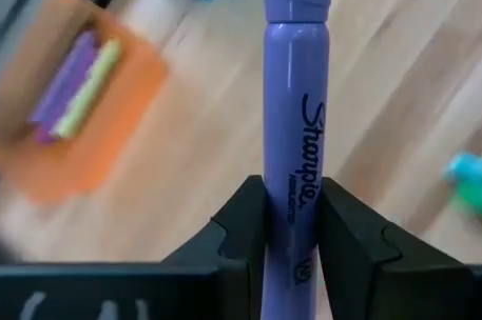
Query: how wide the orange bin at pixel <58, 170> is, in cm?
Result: Around 13.6 cm across.
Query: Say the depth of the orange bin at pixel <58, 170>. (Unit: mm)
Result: Its depth is about 380 mm.
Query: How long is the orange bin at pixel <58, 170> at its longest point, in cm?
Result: Best guess, 19.5 cm.
